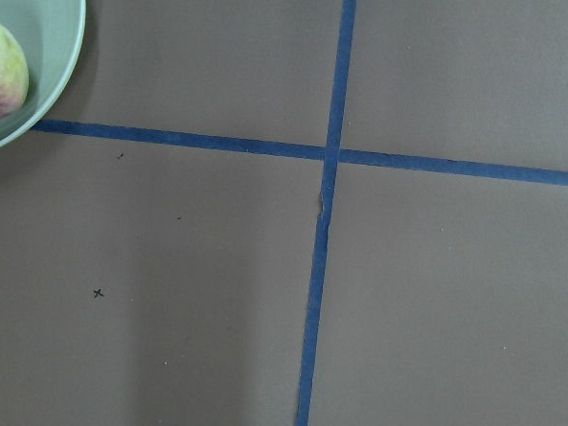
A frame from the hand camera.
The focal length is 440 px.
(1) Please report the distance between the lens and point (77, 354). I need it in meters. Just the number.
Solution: 0.349
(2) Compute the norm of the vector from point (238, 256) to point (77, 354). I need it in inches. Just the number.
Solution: 6.0
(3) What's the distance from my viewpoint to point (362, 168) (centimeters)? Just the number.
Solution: 34.4
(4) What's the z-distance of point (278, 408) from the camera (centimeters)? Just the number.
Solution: 34.6
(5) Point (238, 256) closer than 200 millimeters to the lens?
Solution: No.
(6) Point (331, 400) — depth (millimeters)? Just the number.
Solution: 345
